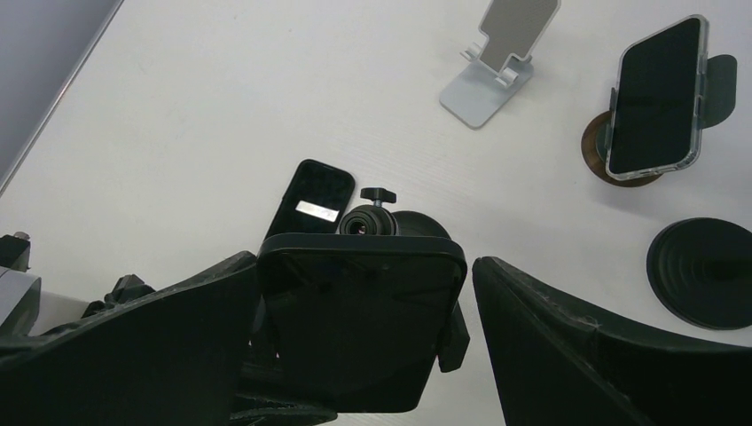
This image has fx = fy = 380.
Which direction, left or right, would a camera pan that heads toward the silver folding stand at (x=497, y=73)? Right
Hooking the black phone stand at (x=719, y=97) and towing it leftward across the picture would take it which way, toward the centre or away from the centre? Toward the centre
